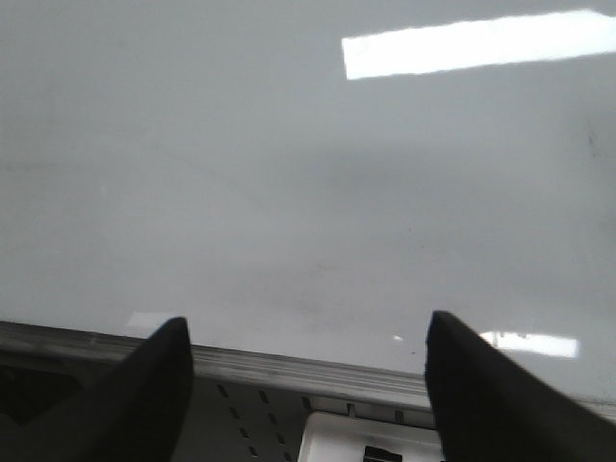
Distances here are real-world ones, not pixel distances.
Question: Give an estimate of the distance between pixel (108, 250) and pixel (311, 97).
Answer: 0.177 m

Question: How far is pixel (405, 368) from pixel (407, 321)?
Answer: 0.027 m

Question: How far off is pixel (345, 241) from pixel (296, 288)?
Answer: 0.043 m

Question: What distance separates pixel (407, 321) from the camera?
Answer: 0.283 m

